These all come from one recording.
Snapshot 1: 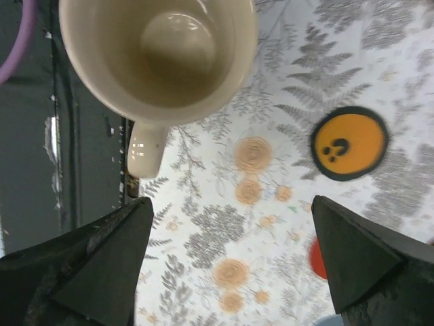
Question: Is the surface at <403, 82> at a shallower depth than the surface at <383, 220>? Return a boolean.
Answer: true

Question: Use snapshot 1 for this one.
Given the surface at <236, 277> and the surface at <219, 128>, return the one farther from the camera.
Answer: surface at <236, 277>

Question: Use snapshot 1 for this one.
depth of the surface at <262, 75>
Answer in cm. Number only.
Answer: 28.5

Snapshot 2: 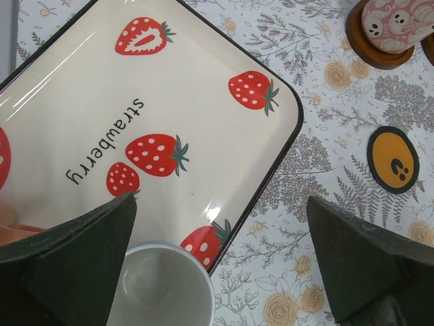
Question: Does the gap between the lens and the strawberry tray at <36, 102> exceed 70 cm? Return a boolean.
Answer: false

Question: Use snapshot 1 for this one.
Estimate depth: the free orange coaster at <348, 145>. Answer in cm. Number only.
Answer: 31.0

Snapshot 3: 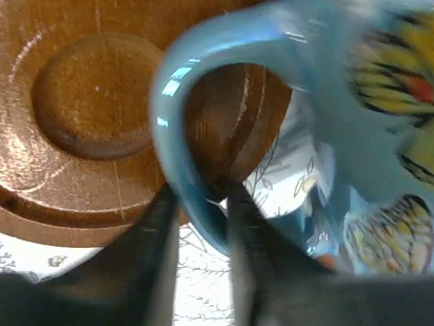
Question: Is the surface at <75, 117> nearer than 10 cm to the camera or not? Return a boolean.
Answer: false

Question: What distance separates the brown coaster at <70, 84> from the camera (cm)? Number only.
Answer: 12.2

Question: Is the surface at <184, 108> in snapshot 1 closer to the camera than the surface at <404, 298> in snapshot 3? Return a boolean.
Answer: false

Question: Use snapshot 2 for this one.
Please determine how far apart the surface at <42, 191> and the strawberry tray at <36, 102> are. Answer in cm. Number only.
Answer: 8.9

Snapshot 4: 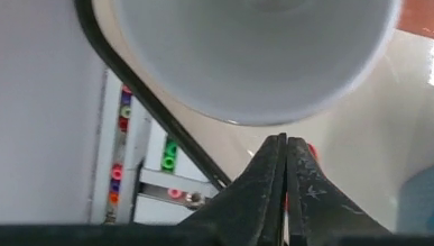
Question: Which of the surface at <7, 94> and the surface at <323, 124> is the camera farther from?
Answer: surface at <323, 124>

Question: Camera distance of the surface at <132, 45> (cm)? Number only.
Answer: 14.2

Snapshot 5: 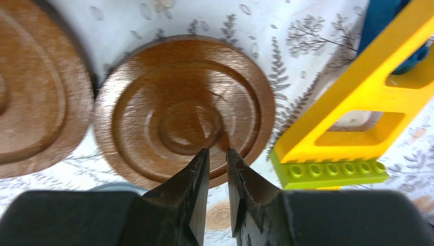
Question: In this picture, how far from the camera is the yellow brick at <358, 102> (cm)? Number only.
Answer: 12.8

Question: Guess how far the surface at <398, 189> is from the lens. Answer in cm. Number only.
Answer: 26.4

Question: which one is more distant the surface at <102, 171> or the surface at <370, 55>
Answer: surface at <102, 171>

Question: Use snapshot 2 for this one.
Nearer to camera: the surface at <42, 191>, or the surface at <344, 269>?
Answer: surface at <344, 269>

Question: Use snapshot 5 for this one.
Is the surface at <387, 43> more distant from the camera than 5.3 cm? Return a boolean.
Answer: true

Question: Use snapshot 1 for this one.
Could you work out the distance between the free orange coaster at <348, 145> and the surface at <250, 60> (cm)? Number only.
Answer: 21.0

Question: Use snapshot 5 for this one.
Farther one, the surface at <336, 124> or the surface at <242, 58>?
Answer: surface at <336, 124>

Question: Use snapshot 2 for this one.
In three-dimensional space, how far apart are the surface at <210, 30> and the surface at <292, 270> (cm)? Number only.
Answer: 29.5

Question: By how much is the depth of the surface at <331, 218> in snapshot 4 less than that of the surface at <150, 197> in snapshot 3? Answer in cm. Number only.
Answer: 6.8

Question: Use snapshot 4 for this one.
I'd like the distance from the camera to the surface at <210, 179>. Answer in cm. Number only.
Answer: 27.2

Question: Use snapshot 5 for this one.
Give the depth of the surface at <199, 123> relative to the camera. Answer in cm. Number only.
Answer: 13.9

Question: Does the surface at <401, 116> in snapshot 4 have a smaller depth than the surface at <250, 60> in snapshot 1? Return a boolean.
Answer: false

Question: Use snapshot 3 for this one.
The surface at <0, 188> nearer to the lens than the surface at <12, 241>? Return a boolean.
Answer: true

